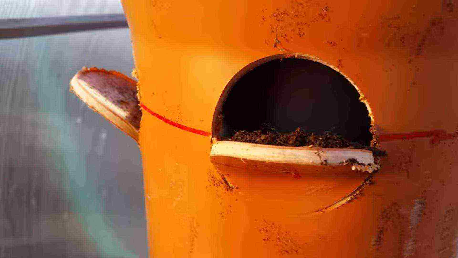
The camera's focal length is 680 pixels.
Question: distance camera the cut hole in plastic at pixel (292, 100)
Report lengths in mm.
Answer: About 215mm from the camera.

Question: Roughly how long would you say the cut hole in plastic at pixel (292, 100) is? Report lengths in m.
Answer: 0.046m, roughly.

